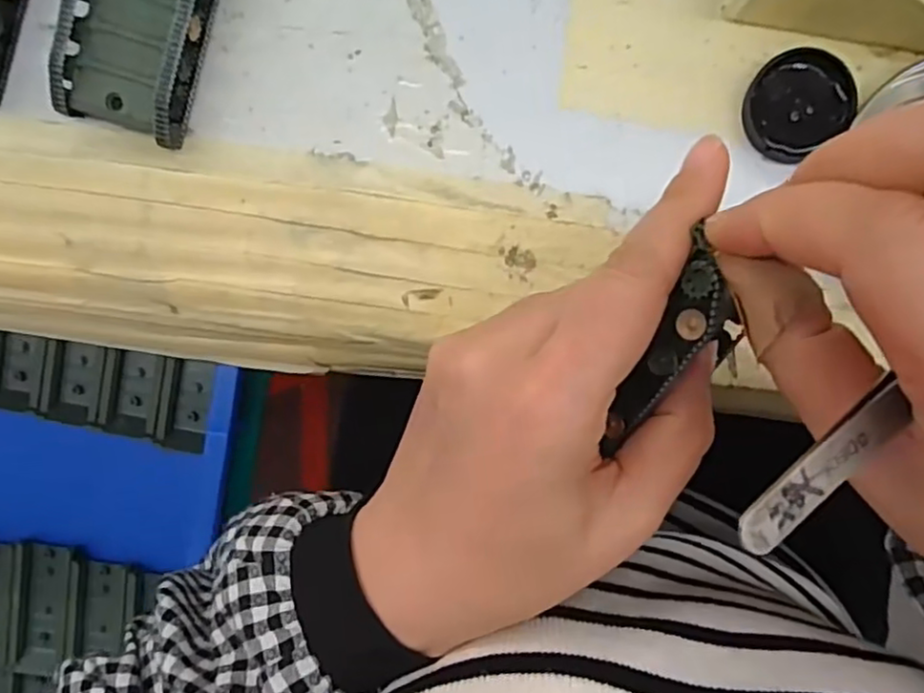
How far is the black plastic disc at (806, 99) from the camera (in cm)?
22.7
